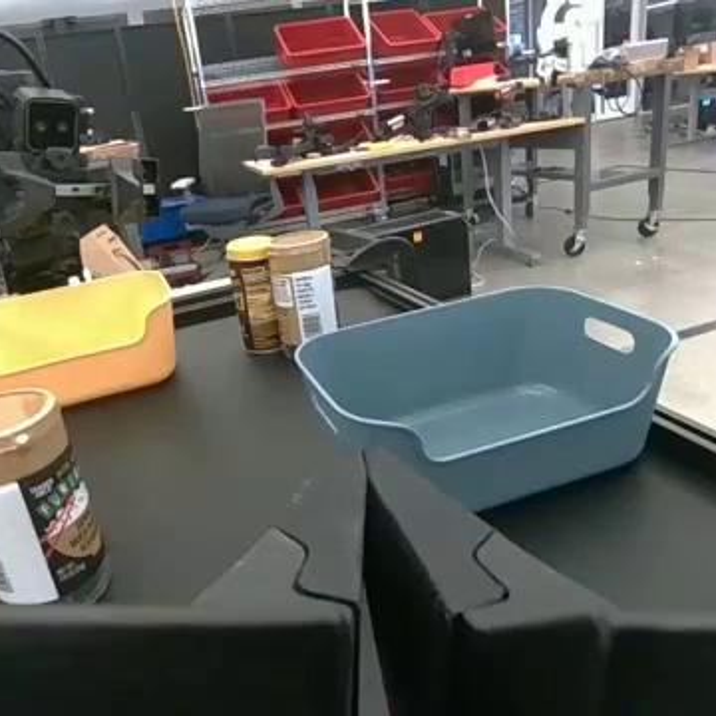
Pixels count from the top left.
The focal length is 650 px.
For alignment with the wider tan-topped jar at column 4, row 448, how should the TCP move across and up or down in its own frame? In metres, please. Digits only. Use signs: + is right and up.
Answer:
(-0.145, -0.082)
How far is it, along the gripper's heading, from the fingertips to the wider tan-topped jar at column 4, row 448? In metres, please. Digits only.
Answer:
0.160
